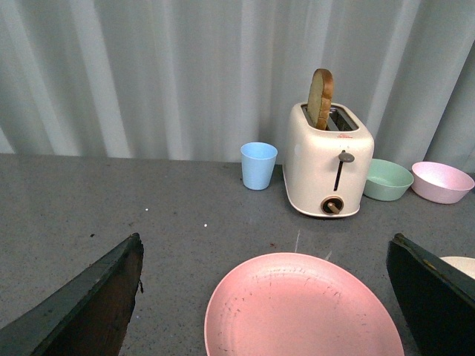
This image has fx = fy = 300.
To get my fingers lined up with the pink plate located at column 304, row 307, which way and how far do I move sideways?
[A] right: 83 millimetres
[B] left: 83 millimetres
A
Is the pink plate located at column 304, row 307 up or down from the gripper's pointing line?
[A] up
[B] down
B
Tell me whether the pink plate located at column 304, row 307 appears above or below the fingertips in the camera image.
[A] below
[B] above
A
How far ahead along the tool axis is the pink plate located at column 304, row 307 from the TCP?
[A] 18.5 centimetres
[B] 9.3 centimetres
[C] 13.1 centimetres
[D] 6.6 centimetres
A
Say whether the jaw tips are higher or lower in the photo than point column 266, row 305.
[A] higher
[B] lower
A
